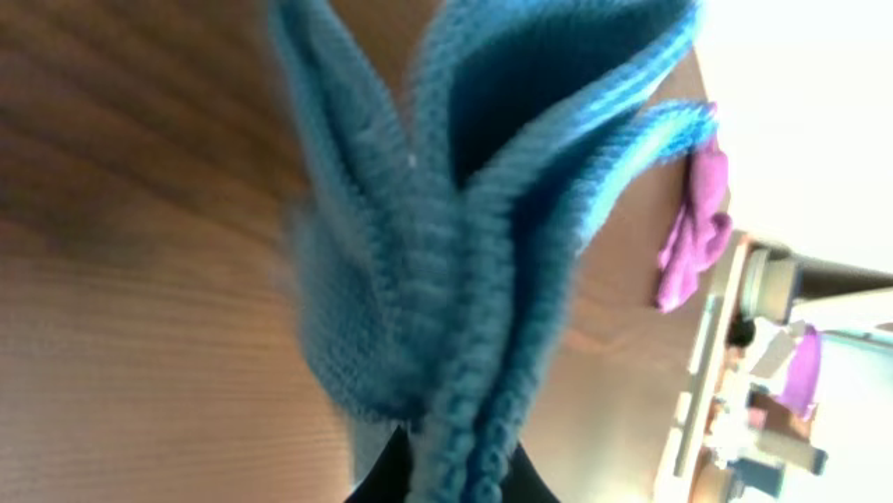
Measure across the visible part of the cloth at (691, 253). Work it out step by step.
Physical size ≈ 19.3 cm
Endpoints: (672, 309), (725, 155)
Apparent size = √((725 - 672)² + (309 - 155)²) = 163 px
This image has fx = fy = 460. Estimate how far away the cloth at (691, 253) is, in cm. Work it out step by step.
Depth = focal length × physical size / apparent size = 460 × 19.3 / 163 = 54.5 cm
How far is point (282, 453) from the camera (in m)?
0.171
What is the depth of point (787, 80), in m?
0.546
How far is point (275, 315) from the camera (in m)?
0.158
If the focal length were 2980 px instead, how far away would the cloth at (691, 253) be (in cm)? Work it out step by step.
Depth = focal length × physical size / apparent size = 2980 × 19.3 / 163 = 352.8 cm
